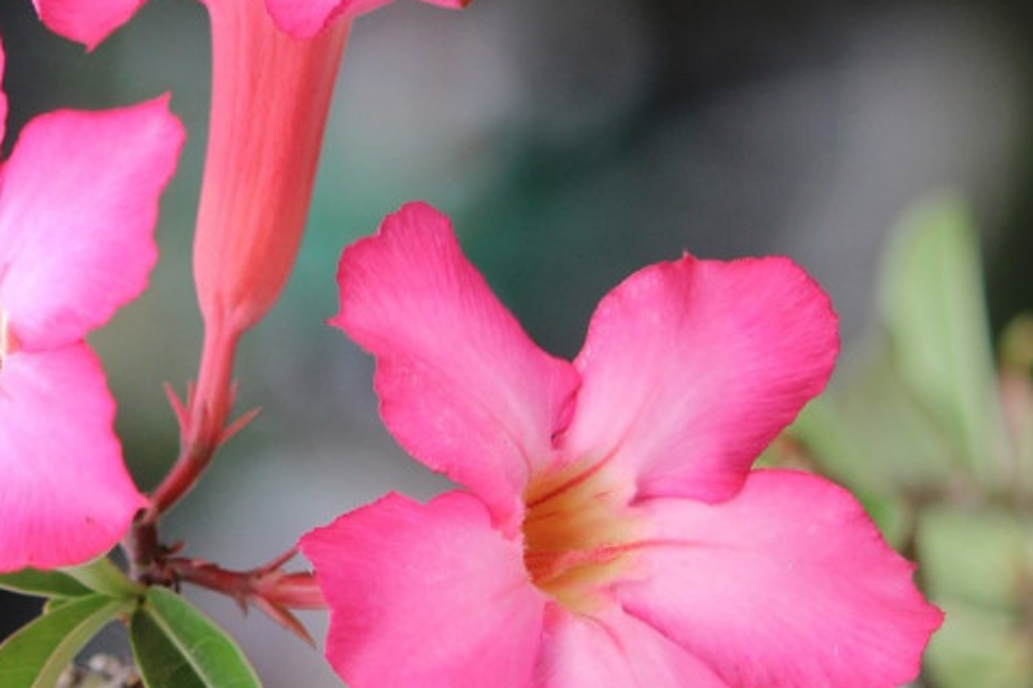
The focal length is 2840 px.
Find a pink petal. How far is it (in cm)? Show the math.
Location: (784, 591)
Endpoints: (647, 541), (927, 641)
Span in the image = sqrt((927 - 647)**2 + (641 - 541)**2) = 297 px
True span ~ 2.6 cm
Depth = focal length * true span / span in the image = 2840 * 2.6 / 297 = 24.9 cm
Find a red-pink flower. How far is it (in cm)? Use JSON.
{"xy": [608, 537], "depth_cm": 25.7}
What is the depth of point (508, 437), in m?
0.25
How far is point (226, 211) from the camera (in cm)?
28.1
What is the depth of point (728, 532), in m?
0.25
